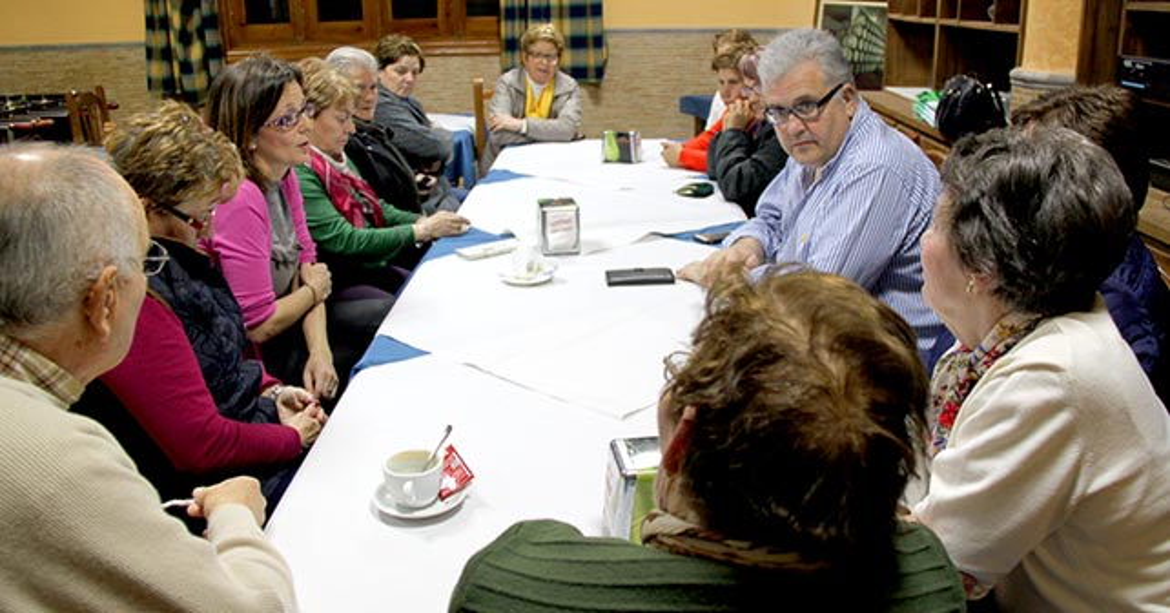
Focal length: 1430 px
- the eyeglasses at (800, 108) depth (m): 2.54
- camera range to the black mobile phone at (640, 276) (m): 2.71
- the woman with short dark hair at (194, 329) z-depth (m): 2.21
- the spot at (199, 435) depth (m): 2.08
